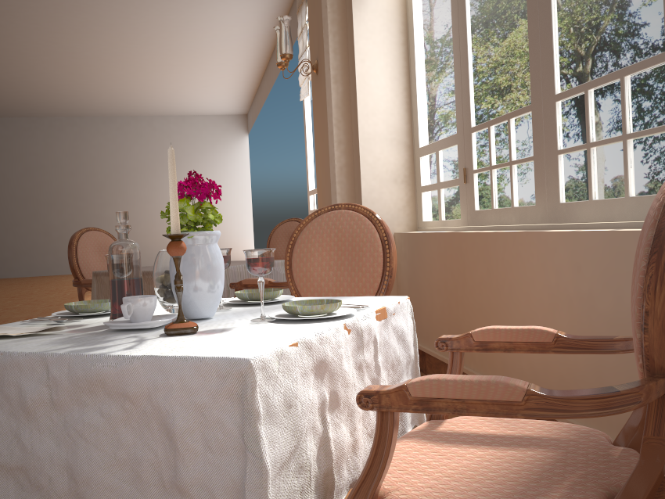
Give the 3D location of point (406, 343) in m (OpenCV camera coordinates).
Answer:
(0.17, 0.21, 1.58)

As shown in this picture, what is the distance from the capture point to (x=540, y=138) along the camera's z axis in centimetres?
275

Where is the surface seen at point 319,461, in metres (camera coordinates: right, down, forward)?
(-0.02, 0.35, 1.14)

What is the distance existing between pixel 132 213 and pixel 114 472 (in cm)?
1780

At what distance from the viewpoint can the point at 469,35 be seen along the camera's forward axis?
3.42m

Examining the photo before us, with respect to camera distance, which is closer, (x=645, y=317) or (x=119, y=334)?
(x=645, y=317)

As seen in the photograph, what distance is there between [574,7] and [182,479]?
2181 mm

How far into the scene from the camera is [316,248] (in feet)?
7.52

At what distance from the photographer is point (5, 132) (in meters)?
17.5

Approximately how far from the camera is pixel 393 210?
4355 millimetres

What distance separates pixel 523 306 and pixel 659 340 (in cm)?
172

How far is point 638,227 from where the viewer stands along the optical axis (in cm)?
216

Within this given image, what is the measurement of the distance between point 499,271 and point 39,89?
13.8 meters

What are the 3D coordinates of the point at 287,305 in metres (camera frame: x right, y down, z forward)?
(-0.09, 0.11, 1.38)

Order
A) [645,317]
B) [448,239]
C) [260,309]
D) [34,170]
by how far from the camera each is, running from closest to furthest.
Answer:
[645,317] → [260,309] → [448,239] → [34,170]

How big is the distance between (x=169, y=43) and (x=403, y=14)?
796cm

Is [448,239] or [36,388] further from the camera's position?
[448,239]

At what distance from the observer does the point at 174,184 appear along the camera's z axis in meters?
1.15

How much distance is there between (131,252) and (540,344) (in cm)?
84

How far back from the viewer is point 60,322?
1490 mm

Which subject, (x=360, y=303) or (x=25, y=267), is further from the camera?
(x=25, y=267)

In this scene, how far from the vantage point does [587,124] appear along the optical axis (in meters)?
2.41

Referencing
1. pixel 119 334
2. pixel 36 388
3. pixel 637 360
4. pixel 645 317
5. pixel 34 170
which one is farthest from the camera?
pixel 34 170
